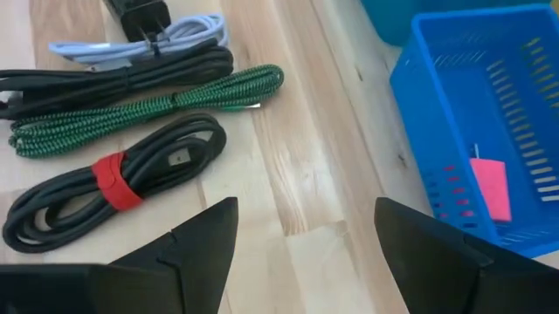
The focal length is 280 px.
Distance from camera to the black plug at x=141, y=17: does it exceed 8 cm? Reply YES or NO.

YES.

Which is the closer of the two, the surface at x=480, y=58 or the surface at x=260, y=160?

The surface at x=260, y=160.

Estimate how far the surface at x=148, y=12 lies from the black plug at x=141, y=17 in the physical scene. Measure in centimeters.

About 0.5 cm.

